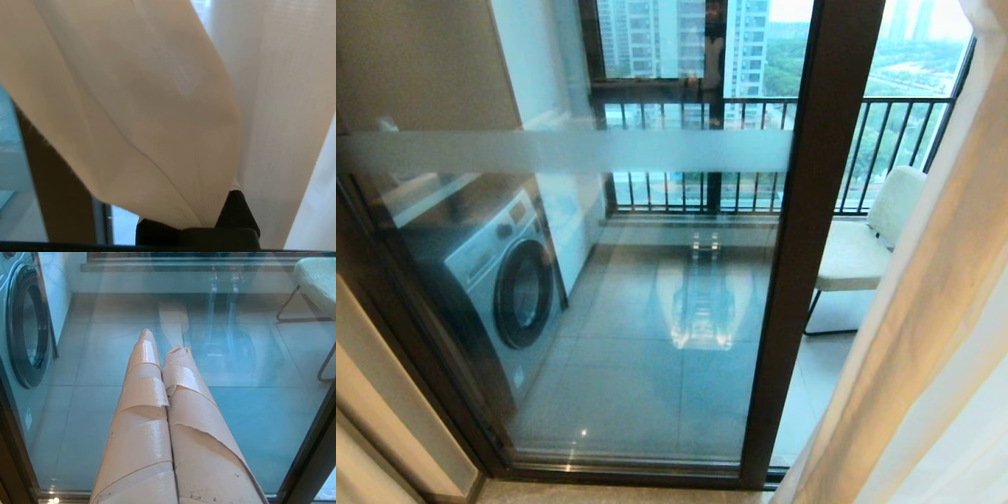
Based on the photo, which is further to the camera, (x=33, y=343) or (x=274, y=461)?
(x=274, y=461)

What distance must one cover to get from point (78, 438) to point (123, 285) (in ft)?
1.71

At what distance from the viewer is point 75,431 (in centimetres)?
101.9

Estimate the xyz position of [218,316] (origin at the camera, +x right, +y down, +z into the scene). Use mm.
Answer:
(111, -138, 799)

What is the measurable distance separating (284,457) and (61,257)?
88.3 cm

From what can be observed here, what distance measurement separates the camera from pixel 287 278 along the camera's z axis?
2.466 feet

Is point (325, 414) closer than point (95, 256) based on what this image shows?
No

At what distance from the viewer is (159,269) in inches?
28.26

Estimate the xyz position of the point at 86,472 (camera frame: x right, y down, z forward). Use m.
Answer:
(-0.282, 0.326, 1.160)

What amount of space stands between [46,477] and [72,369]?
499 millimetres

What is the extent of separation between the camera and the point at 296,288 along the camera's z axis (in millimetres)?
764

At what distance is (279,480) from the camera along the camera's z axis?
1208 mm

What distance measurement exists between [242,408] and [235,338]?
9.54 inches

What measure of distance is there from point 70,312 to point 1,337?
0.18 m

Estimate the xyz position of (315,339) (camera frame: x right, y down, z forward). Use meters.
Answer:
(0.338, -0.089, 0.842)

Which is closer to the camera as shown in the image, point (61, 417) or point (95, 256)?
point (95, 256)

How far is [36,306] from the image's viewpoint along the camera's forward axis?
2.431ft

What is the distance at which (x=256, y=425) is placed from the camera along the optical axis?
103.8 cm

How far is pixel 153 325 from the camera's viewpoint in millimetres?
796

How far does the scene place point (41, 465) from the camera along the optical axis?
110.8cm

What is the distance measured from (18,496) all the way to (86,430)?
33.8 cm
